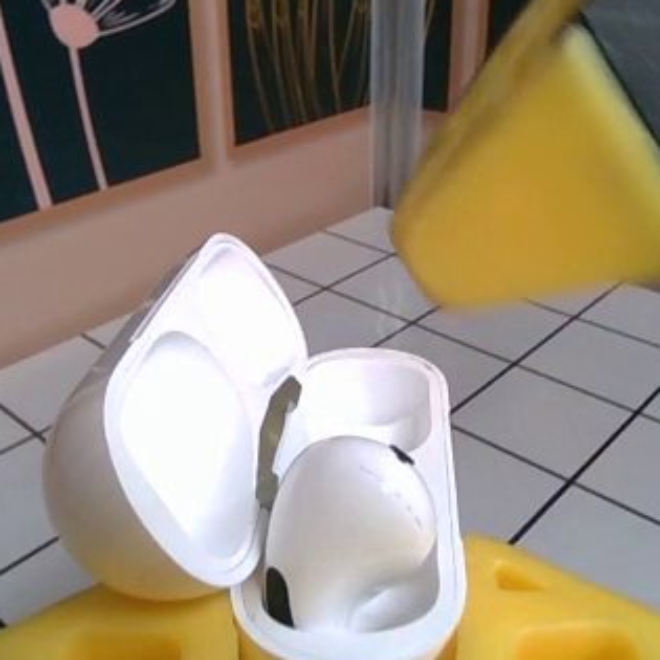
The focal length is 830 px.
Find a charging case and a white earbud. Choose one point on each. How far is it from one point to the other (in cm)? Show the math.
Charging case: pixel (156, 438), depth: about 7.4 cm
White earbud: pixel (353, 526), depth: about 7.1 cm
Offset across the image: about 1.9 cm
Depth offset = 7.4 - 7.1 = 0.3 cm
Straight-line distance = sqrt(offset across the image^2 + depth offset^2) = sqrt(1.9^2 + 0.3^2) = 1.9 cm
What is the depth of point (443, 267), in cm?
11.8
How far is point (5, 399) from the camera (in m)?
0.616
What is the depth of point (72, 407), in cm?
7.2
